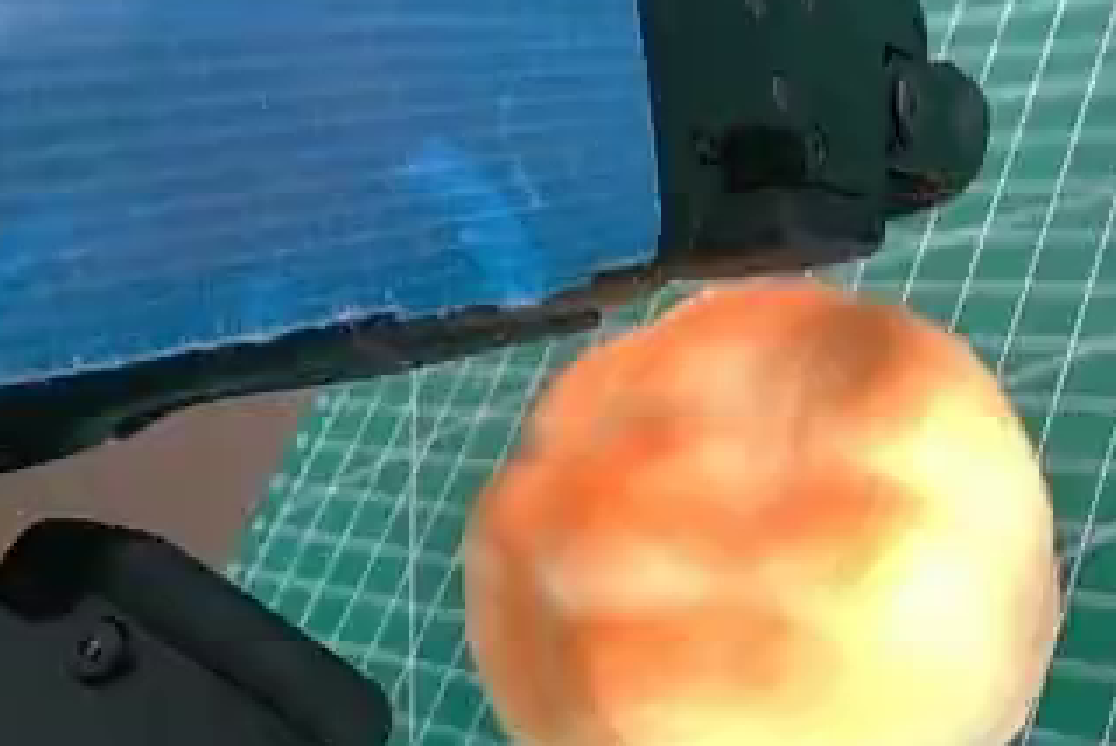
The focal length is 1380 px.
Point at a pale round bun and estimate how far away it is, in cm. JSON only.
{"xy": [760, 583], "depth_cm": 14.9}
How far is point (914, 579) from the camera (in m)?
0.147
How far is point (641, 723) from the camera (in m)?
0.154
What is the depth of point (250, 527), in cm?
27.2
